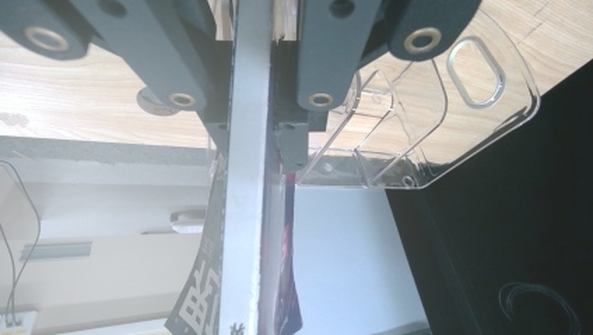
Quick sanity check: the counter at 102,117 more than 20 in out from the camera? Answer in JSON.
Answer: {"estimate": false}
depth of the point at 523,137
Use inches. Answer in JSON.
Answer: {"estimate_in": 49.8}
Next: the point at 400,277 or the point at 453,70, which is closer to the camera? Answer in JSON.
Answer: {"estimate": "point at 453,70"}
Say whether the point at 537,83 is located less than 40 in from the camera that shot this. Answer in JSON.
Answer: {"estimate": true}
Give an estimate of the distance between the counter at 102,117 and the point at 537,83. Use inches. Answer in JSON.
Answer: {"estimate_in": 23.3}
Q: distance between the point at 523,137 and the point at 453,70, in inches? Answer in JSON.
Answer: {"estimate_in": 48.8}
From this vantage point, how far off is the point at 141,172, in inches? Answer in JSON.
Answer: {"estimate_in": 55.5}
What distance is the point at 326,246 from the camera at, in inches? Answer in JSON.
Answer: {"estimate_in": 61.5}
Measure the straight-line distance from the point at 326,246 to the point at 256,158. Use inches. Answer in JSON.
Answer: {"estimate_in": 61.5}
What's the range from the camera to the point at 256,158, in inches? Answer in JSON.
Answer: {"estimate_in": 2.4}
